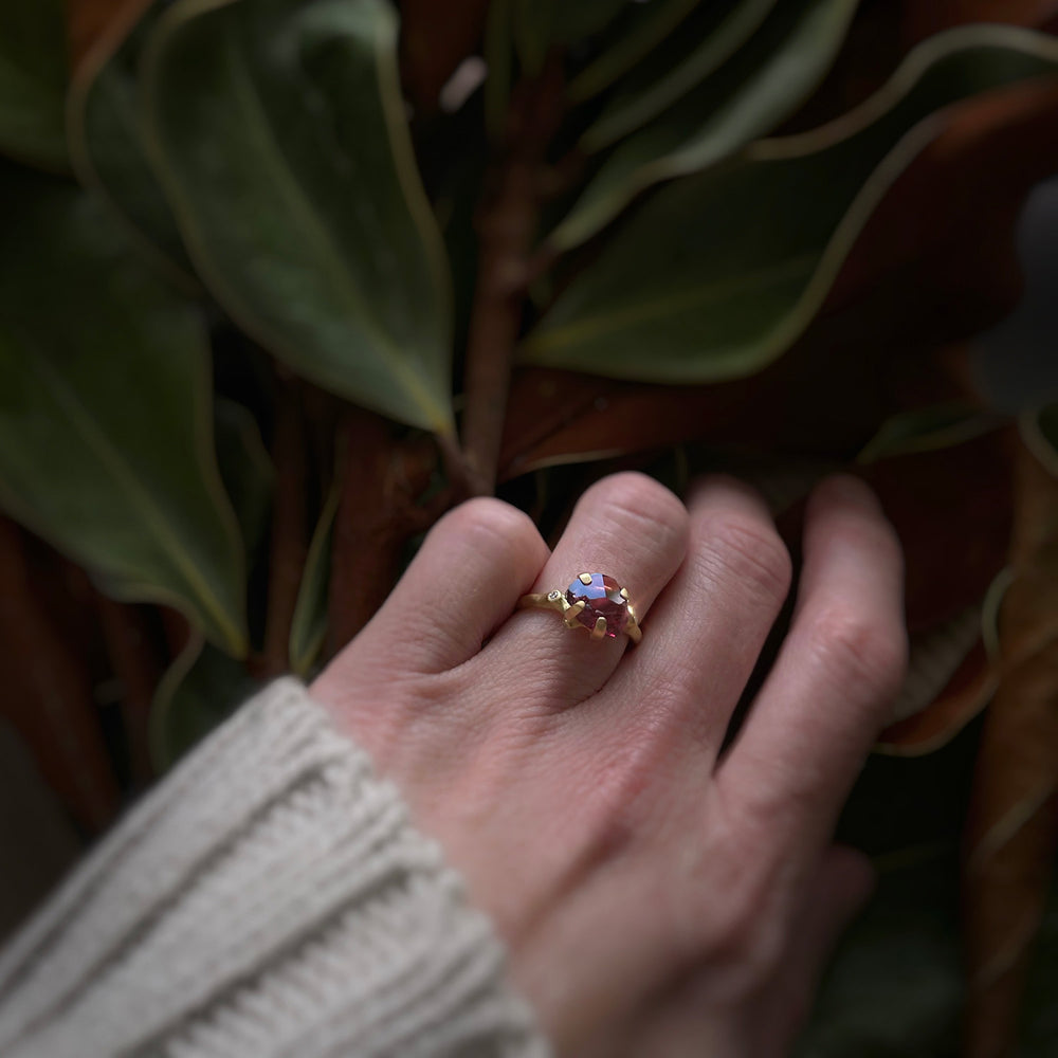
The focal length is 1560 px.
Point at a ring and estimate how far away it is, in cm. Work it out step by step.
Pixel: (590, 606)
Edge pixels: (523, 596), (638, 621)
Size in pixels = sqrt((638 - 523)^2 + (621 - 596)^2) = 118 px
Physical size: about 2.1 cm
Depth = focal length * physical size / size in pixels = 1560 * 2.1 / 118 = 27.8 cm
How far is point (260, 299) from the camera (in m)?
0.290
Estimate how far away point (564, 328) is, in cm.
30.3
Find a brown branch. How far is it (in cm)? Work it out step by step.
Pixel: (505, 270)
Edge pixels: (473, 489), (552, 60)
Size in pixels = sqrt((552 - 473)^2 + (489 - 60)^2) = 436 px
Physical size: about 8.5 cm
Depth = focal length * physical size / size in pixels = 1560 * 8.5 / 436 = 30.4 cm
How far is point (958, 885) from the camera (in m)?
0.321
